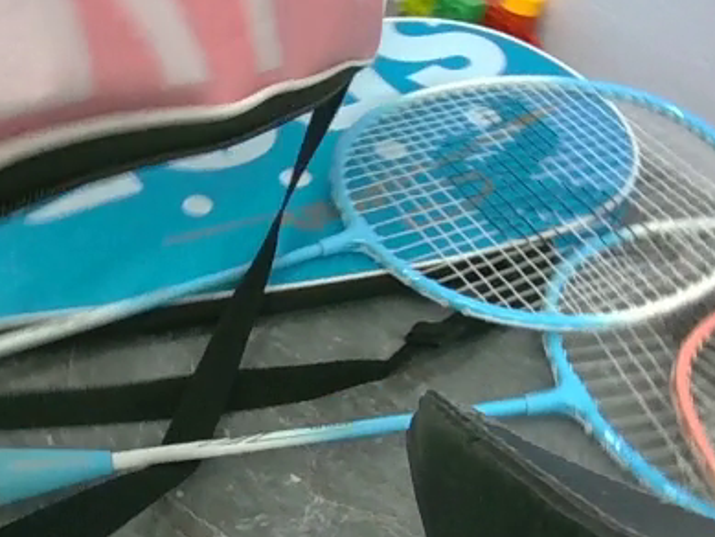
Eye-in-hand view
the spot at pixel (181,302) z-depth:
37.7 centimeters.
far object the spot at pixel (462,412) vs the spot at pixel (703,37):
The spot at pixel (703,37).
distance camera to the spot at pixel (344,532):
31.8 centimeters.
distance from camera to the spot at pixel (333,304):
40.0 centimeters.
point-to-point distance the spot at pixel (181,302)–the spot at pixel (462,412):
26.6 centimeters.
